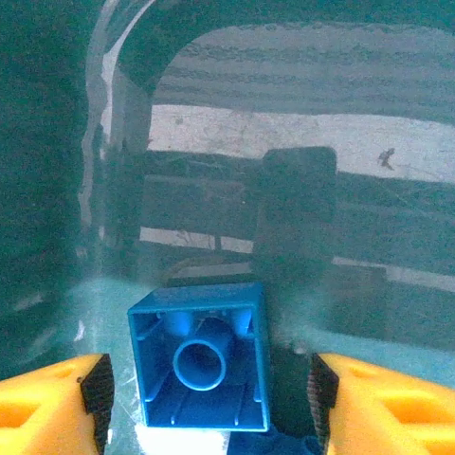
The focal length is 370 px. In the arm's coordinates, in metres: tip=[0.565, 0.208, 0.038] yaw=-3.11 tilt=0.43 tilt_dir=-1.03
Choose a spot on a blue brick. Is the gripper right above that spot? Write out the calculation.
Blue brick: at (200, 355)
Where the gripper would land: (212, 372)
Offset right in the picture ≈ -0.004 m
Offset up in the picture ≈ 0.002 m
Picture right, in the arm's axes = (cos(yaw), sin(yaw)) = (cos(-3.11), sin(-3.11)) = (-1.000, -0.032)
Picture up, in the arm's axes = (-sin(yaw), cos(yaw)) = (0.032, -1.000)
Move = offset right × picture right + offset up × picture up = -0.004 × (-1.000, -0.032) + 0.002 × (0.032, -1.000) = (0.004, -0.002) m
New position = tip + move = (0.565, 0.208) + (0.004, -0.002) = (0.569, 0.206) m
Length of the move = √(0.004² + (-0.002)²) = 0.004 m
Lined up (within 0.02 m)? 0.004 < 0.02, so yes
